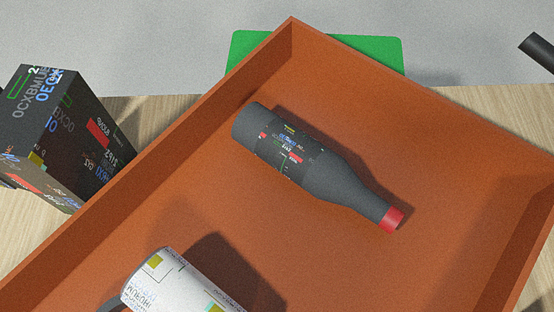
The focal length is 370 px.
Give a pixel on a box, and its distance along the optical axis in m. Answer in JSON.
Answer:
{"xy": [59, 137], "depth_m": 0.357}

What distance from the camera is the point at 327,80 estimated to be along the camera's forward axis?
0.569 metres

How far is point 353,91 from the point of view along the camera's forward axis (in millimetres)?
555

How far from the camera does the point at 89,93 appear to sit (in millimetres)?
393

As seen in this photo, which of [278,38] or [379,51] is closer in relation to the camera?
[278,38]

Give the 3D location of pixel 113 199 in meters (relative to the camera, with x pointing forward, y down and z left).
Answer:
(0.428, 0.049, 0.187)

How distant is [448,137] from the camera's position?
1.621 ft

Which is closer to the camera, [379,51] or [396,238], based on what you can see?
[396,238]

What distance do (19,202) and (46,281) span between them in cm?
13.5

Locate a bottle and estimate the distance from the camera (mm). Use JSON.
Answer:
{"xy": [310, 164], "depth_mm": 437}

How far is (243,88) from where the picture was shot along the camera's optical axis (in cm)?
52.8

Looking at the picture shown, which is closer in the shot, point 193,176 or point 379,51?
point 193,176

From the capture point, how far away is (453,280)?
1.399 ft

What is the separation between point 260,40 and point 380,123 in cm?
24.2

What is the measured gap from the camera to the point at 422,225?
45.8 centimetres

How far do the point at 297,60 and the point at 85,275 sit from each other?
1.367 ft

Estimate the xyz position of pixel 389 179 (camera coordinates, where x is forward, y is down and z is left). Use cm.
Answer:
(48.8, 3.1, -14.7)

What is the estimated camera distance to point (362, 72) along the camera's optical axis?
51.2 cm

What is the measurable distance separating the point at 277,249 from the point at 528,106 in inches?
16.44
